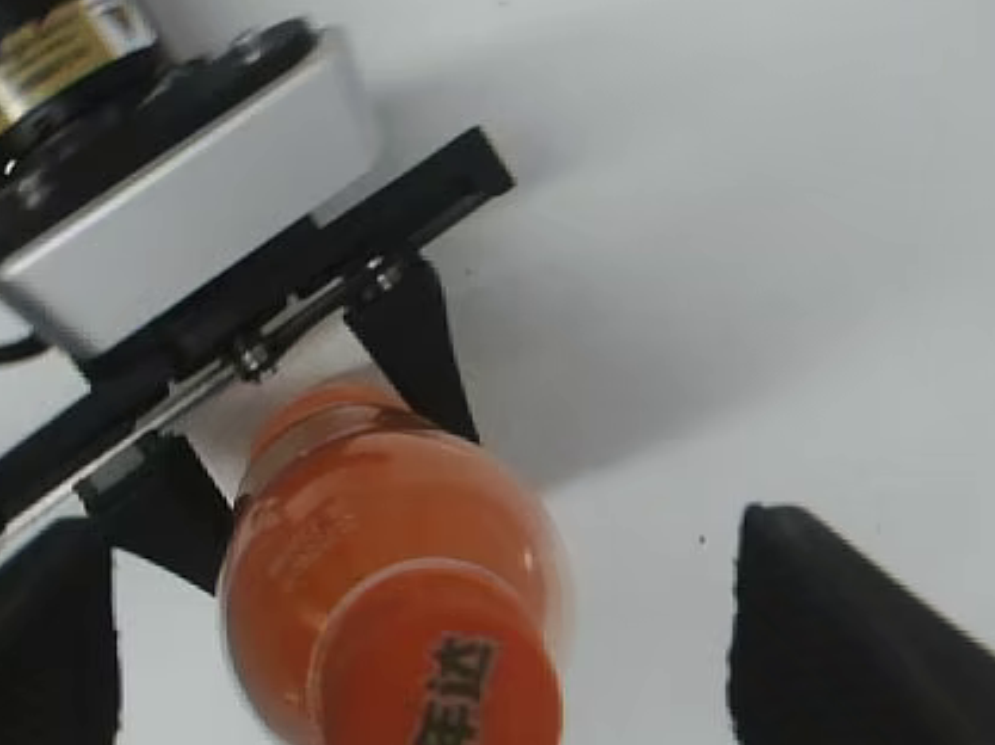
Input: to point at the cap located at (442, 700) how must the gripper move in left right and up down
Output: The gripper is lined up with the cap located at (442, 700) once it moves 0.1 centimetres to the right and 1.6 centimetres down.
